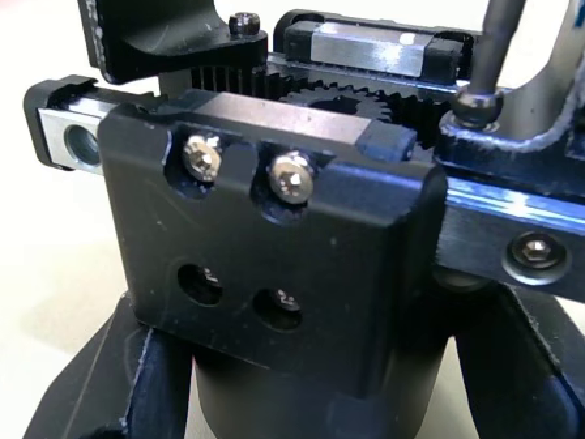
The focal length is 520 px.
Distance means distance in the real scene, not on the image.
[INFO] Distance (the spot at 3,225, the spot at 199,358): 3.8 inches
[INFO] z offset the spot at 248,39 from the spot at 504,254: 0.8 inches
[INFO] the spot at 541,348 range from camera: 2.5 inches
[INFO] the spot at 248,39 / the spot at 165,20 distance: 0.5 inches
[INFO] closer to camera (the spot at 3,225 vs the spot at 165,20): the spot at 165,20
[INFO] the spot at 199,358 camera range: 3.2 inches
[INFO] the spot at 421,403 z-depth: 3.3 inches
[INFO] true distance the spot at 421,403 to the spot at 504,254: 1.5 inches
